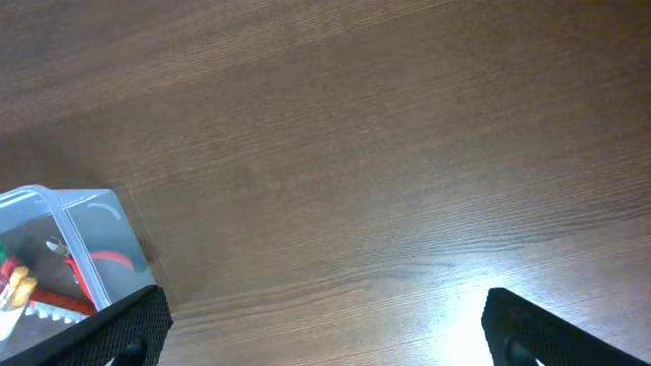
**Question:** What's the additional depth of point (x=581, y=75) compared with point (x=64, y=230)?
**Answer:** 7.8 cm.

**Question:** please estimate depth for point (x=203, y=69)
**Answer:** 35.5 cm.

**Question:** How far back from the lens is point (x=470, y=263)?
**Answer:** 36.4 cm.

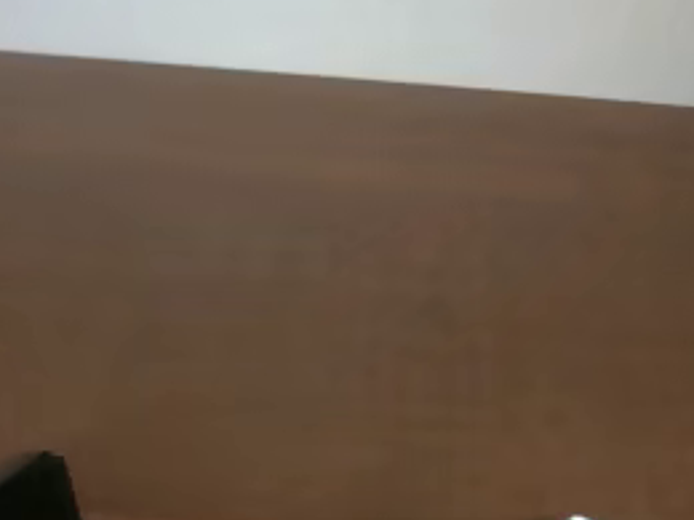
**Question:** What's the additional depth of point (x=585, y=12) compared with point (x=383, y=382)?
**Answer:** 20.3 cm.

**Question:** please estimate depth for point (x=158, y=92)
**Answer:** 59.9 cm.

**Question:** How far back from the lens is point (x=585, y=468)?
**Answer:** 32.3 cm.

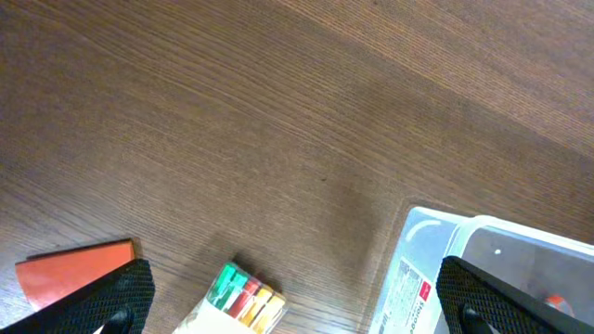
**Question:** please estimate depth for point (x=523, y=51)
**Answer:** 30.0 cm.

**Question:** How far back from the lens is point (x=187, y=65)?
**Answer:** 26.9 cm.

